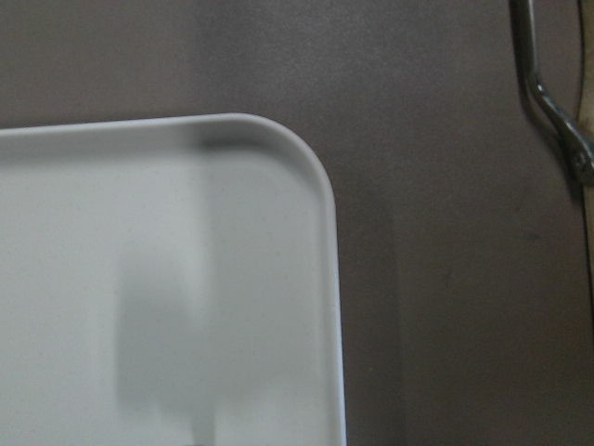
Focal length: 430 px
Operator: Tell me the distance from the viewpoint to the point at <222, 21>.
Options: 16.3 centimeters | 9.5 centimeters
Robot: 16.3 centimeters
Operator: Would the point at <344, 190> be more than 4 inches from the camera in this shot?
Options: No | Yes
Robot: Yes
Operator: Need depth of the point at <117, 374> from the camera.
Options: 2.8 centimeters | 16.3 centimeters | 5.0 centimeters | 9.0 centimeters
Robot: 16.3 centimeters
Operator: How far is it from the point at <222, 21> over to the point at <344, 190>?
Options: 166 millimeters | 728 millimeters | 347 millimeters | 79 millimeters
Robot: 79 millimeters
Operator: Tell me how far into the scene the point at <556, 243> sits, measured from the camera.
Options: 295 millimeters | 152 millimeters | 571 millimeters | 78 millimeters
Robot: 152 millimeters
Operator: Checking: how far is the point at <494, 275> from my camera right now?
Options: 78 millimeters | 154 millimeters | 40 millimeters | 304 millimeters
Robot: 154 millimeters
